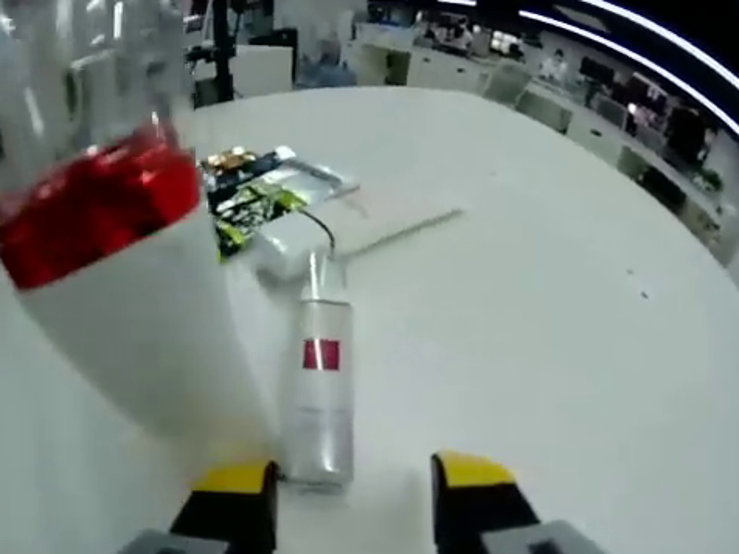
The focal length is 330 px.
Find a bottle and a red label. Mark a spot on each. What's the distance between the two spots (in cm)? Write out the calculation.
Bottle: pixel (317, 436), depth ≈ 11.5 cm
Red label: pixel (320, 354), depth ≈ 13.3 cm
Offset in the image plane ≈ 2.9 cm
Depth offset = 13.3 − 11.5 = 1.8 cm
Straight-line distance = √(offset in the image plane² + depth offset²) = √(2.9² + 1.8²) = 3.4 cm
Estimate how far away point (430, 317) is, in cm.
19.0
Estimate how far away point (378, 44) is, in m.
2.486
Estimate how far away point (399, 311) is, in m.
0.191
